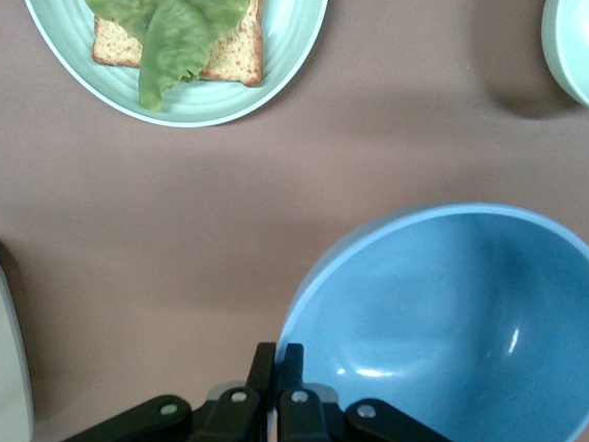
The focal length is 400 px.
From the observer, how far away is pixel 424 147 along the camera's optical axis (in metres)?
0.31

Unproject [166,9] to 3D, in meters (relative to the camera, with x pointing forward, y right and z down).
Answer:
(0.248, -0.078, -0.129)

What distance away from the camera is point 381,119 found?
1.003 feet

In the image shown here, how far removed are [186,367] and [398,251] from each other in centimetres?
29.6

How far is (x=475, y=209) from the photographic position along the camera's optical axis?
12.6 cm

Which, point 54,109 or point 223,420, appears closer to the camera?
point 223,420

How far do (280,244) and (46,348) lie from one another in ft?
0.84

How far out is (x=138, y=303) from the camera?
1.213 feet

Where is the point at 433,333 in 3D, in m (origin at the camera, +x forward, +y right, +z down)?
(0.190, 0.067, 0.054)

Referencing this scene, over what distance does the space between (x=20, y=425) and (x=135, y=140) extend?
0.30 metres

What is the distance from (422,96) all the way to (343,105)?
0.06 m

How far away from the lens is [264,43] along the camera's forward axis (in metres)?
0.28

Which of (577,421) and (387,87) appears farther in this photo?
(387,87)

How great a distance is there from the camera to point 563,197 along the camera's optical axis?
1.046 ft

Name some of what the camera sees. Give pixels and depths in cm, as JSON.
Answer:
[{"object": "blue bowl", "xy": [458, 333], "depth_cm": 18.7}]

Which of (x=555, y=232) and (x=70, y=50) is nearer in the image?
(x=555, y=232)

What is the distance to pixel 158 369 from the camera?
39.4cm

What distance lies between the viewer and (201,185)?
0.33m
